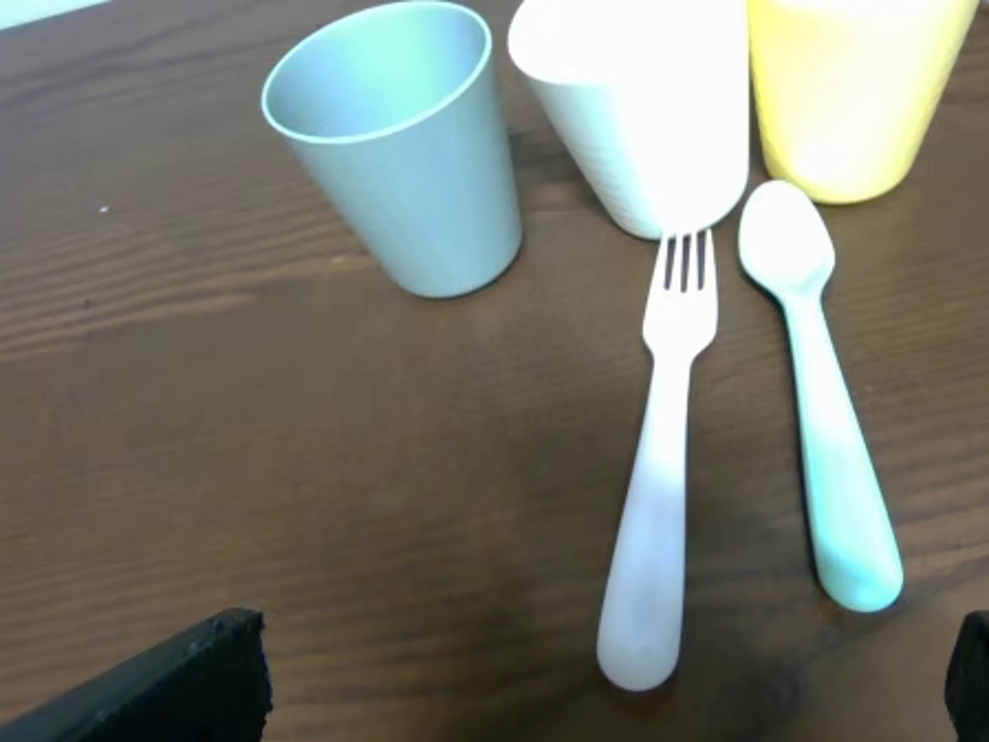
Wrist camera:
### how far ahead along the gripper direction is the yellow cup
Round it. Answer in a sentence.
Along the tool axis, the yellow cup sits beyond the tool tip by 17cm.

### How far to go forward till I'm level with the fork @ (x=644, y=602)? Round it. Answer in a sentence.
Measured along the approach axis, the fingertips are short of the fork by 8cm.

### What's the planar correction from the current tool axis to the yellow cup? Round it. Answer in a sentence.
To aim the arm at the yellow cup, jog it 8cm right and 7cm up.

### Would lining up on the fork mean heading right?
Yes.

